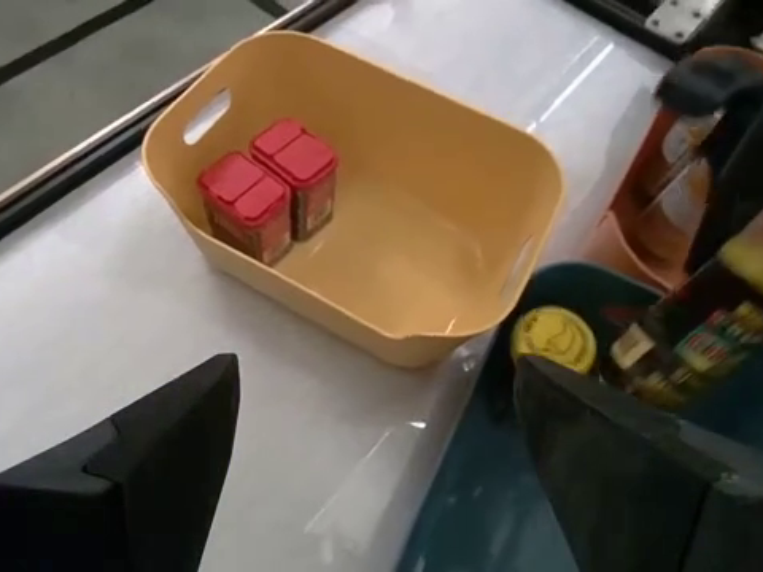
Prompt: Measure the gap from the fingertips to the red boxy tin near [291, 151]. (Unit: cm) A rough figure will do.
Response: Roughly 33 centimetres.

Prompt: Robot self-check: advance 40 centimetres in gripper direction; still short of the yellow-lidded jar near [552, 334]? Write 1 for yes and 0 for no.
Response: 0

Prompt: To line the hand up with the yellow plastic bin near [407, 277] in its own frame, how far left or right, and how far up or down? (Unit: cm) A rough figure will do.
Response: It's 5 centimetres to the right and 9 centimetres down in the gripper's frame.

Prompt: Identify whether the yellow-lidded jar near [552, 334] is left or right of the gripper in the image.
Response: Right, no doubt.

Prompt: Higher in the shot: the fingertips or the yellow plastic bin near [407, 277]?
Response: The yellow plastic bin near [407, 277] is higher in the shot.

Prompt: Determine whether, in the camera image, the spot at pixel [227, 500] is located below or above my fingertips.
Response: In the camera image, the spot at pixel [227, 500] is below the fingertips.

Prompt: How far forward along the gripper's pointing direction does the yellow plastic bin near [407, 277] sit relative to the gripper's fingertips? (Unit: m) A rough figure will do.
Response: 0.34 metres.

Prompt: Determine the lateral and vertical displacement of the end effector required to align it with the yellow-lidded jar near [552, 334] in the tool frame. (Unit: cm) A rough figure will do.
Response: To line the gripper up with the yellow-lidded jar near [552, 334] in its own frame, it should move 13 centimetres to the right and 8 centimetres down.

